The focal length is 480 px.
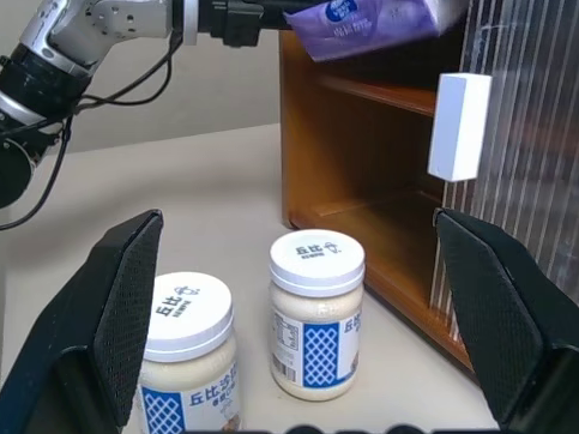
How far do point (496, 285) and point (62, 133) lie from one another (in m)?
0.393

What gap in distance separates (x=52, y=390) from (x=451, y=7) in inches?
12.02

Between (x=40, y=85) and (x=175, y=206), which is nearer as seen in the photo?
(x=40, y=85)

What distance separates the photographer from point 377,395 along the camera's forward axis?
0.297 m

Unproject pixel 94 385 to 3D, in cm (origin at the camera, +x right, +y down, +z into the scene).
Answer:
(-3.0, 2.6, 7.0)

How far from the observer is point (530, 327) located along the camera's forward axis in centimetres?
7.3

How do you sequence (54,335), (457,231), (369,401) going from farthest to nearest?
(369,401)
(457,231)
(54,335)

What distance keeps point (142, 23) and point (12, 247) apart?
0.262 metres

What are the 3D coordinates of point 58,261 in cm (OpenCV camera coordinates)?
(-21.5, 4.2, 42.8)

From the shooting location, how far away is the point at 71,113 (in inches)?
15.00

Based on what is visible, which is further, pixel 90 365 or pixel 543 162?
pixel 543 162

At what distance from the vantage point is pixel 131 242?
3.53 inches

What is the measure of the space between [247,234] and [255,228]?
17 mm

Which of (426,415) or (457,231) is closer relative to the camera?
(457,231)

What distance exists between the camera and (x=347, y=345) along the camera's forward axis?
27.6cm

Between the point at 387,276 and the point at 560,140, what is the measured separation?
0.559ft

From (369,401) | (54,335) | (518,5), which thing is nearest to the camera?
(54,335)

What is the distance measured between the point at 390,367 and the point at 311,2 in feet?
0.871

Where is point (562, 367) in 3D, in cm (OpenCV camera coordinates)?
(3.9, 2.2, 7.1)

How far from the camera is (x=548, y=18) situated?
0.695 feet

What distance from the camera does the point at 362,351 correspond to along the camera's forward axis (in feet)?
1.083

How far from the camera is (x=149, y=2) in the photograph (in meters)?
0.329

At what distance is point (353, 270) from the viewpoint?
26.1cm
